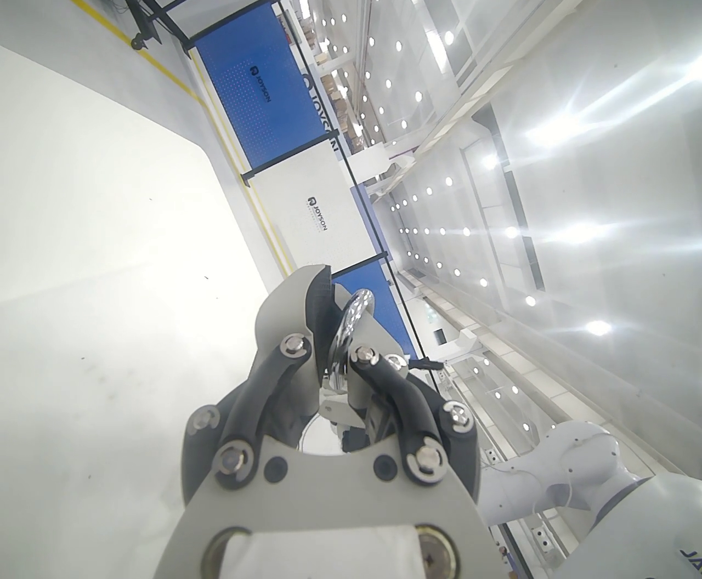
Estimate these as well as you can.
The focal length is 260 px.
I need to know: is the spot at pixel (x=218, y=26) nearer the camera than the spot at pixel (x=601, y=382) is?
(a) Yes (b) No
(a) Yes
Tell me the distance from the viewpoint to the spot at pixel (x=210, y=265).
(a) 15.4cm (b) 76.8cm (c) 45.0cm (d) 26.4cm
(c) 45.0cm
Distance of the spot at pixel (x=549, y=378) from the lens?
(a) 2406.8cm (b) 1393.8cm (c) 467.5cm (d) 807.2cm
(c) 467.5cm
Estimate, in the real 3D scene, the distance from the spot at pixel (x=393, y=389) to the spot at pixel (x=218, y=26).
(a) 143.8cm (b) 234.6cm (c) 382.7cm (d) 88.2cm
(c) 382.7cm
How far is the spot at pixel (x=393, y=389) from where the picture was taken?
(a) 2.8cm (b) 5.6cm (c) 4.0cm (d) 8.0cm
(d) 8.0cm
